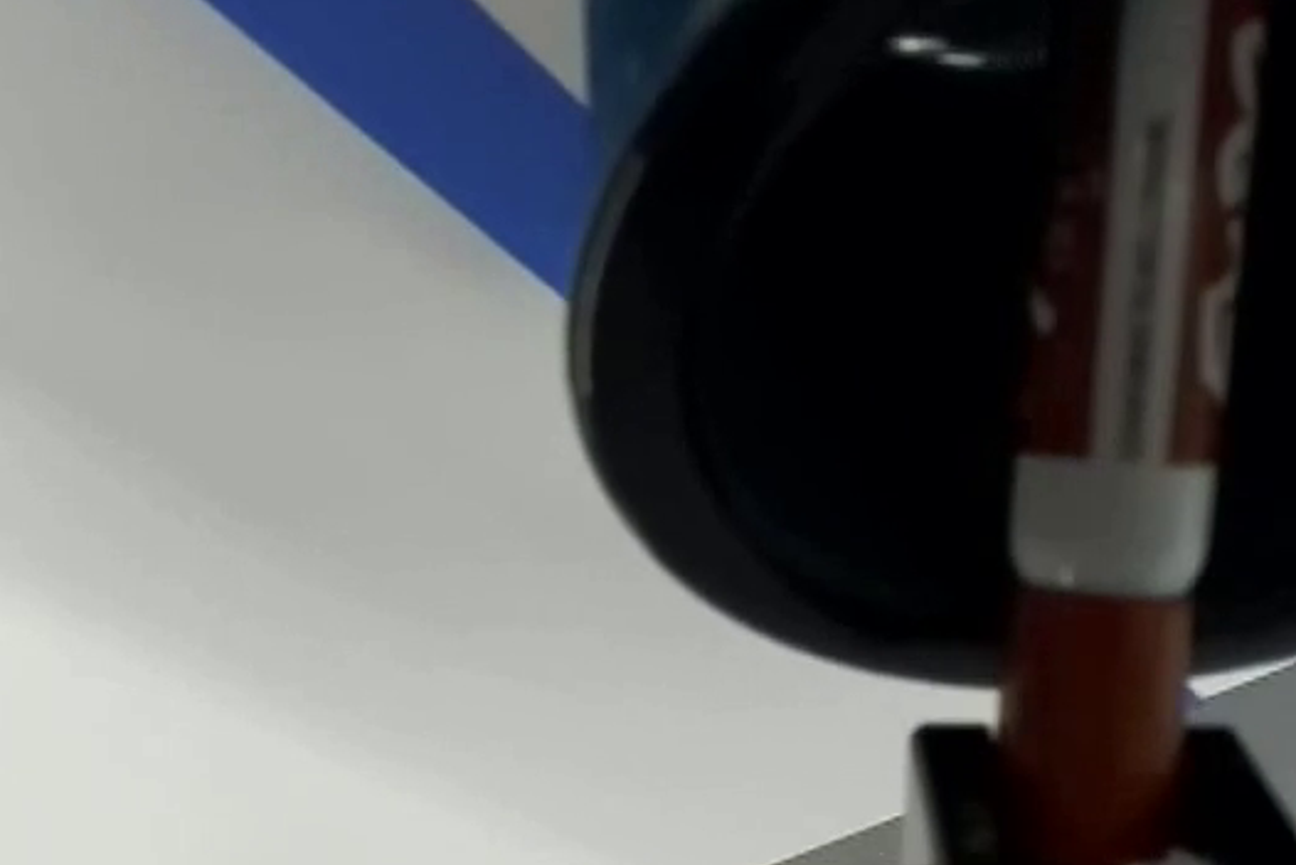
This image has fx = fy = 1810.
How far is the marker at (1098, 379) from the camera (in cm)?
15.1
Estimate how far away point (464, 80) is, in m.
0.215
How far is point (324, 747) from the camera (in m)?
0.342
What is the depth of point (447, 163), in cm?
22.6
